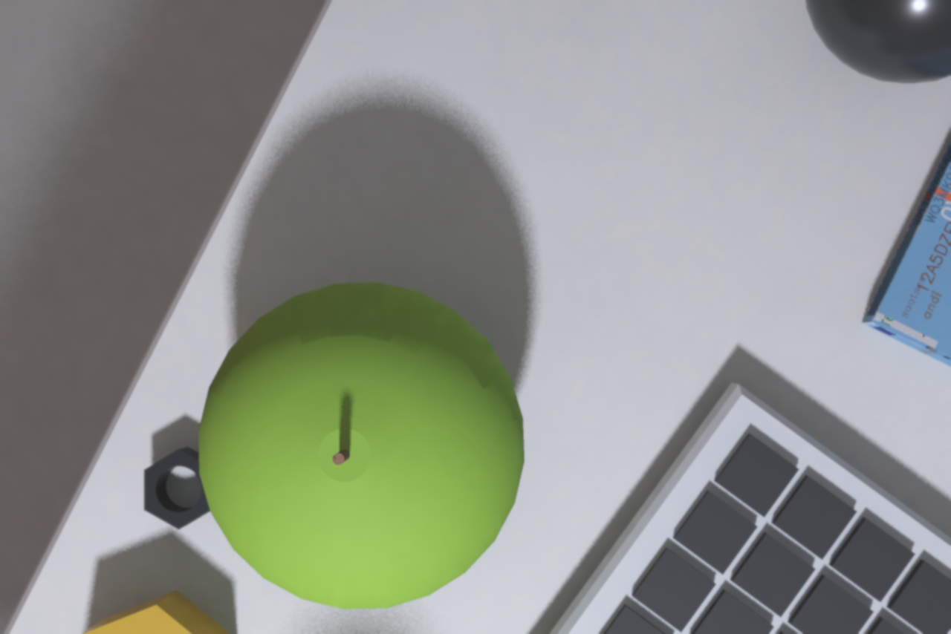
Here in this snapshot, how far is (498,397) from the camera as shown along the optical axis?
0.271 meters

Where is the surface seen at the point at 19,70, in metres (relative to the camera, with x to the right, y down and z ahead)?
(-0.440, -0.239, 1.108)

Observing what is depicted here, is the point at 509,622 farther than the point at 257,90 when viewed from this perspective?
No

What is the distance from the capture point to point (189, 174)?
1102mm

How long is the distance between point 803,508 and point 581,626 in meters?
0.067

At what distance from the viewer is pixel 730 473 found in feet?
1.010

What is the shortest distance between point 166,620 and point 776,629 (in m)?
0.163

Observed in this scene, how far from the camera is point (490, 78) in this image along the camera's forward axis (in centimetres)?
33.0

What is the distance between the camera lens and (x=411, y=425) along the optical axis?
25.4 cm

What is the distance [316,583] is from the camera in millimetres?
263

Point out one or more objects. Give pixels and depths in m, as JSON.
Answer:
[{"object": "nut", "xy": [159, 493], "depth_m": 0.320}]

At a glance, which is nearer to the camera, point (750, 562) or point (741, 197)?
point (750, 562)

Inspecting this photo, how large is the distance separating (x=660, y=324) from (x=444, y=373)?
0.089m

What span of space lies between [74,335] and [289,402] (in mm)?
909

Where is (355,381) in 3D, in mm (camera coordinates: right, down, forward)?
(-27, 14, 255)

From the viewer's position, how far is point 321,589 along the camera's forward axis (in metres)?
0.264

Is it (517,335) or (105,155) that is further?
(105,155)

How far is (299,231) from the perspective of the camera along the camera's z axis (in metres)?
0.329
